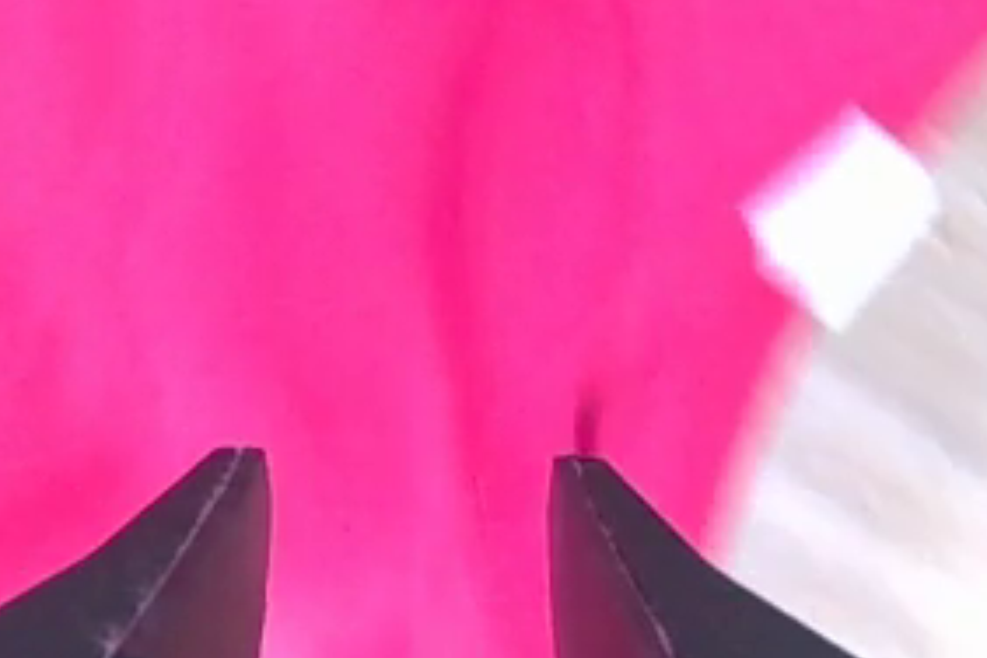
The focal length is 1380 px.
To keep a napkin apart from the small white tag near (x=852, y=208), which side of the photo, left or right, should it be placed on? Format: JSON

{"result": "left"}

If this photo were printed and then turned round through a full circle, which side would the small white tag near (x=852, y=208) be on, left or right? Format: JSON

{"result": "right"}

